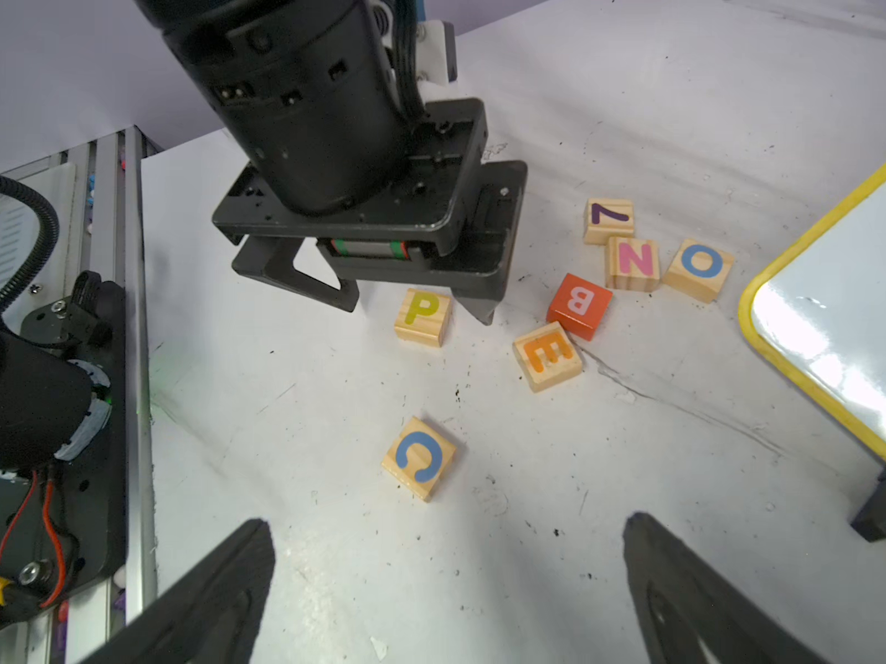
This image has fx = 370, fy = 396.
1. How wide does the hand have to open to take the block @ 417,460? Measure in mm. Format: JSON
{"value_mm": 30}
